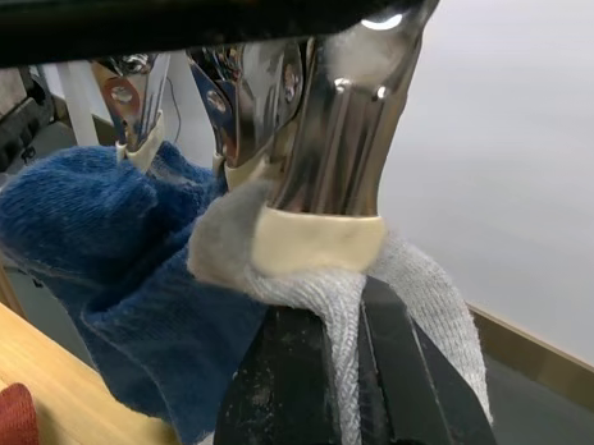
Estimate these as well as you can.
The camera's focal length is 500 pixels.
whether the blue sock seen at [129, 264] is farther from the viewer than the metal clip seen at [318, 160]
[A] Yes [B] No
A
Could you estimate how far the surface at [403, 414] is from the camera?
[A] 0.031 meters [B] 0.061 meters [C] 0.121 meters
B
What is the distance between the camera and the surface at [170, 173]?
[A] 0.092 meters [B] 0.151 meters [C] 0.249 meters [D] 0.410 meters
B
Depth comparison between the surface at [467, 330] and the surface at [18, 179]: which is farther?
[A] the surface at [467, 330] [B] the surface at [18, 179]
B
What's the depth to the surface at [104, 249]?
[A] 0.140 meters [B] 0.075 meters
A
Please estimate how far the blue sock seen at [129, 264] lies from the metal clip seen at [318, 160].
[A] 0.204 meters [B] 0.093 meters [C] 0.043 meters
B
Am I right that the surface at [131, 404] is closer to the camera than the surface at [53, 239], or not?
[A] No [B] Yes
A
